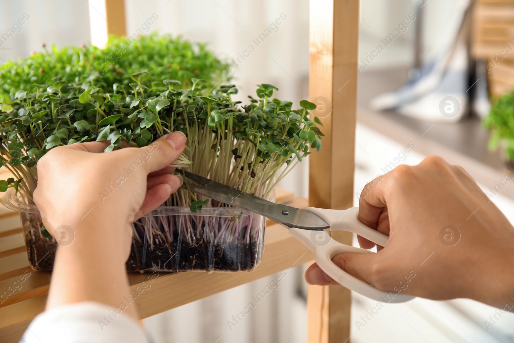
Looking through the camera, the white scissors handle is about 0.38 meters away.
Between the scissors at <307, 230> and the scissors blade at <256, 204>, the distance is 0.04 meters.
Weighing the scissors blade at <256, 204> against the point at <77, 191> for camera distance, the nearer is the point at <77, 191>.
The scissors lies at roughly 0.39 meters from the camera.
The point at <481, 225> lies at roughly 0.37 meters from the camera.
Between the point at <158, 155> and the point at <314, 67>, the object deeper in the scene is the point at <314, 67>.
